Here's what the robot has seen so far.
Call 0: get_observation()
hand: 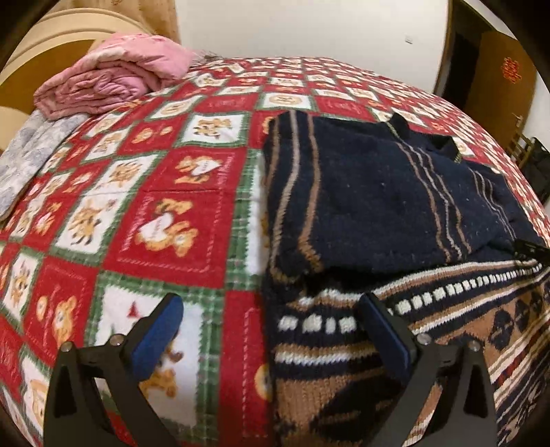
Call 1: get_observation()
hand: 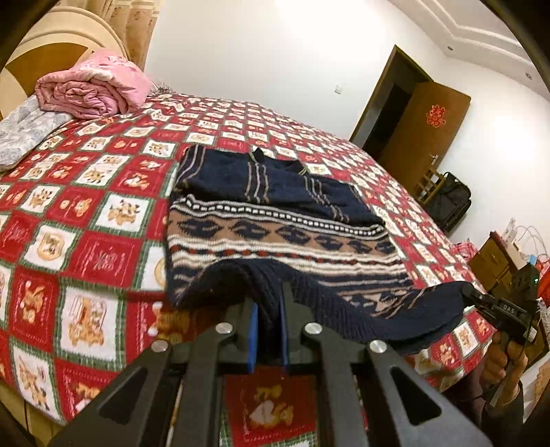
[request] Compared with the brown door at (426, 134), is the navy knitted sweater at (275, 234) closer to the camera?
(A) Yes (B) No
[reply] (A) Yes
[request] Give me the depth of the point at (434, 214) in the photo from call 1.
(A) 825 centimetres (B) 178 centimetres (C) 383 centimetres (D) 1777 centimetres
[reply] (B) 178 centimetres
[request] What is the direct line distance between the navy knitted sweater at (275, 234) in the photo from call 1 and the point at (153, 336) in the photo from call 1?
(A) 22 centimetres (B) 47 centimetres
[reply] (A) 22 centimetres
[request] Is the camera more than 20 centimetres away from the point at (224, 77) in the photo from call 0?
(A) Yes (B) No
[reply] (A) Yes
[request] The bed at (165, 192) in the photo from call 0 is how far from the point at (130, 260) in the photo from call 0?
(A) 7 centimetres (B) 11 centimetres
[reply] (A) 7 centimetres
